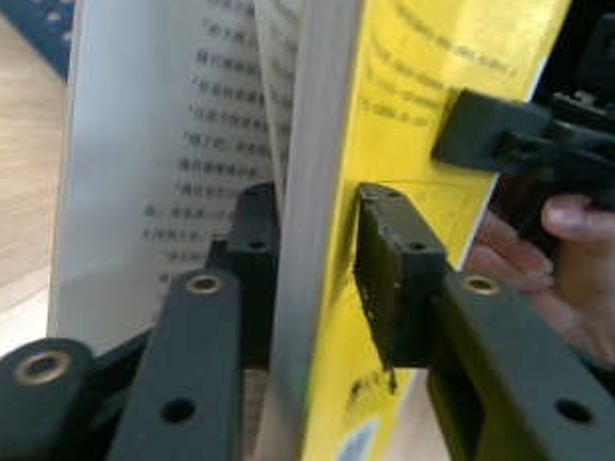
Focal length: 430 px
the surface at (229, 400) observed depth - 5.2 centimeters
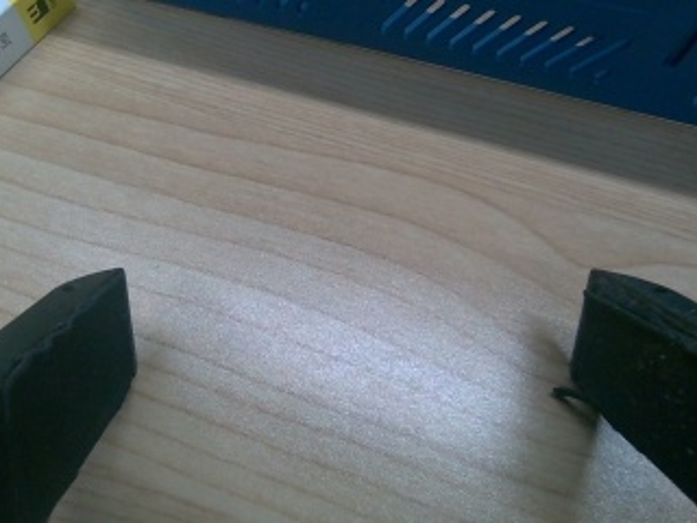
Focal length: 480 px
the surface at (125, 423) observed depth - 9.0 centimeters
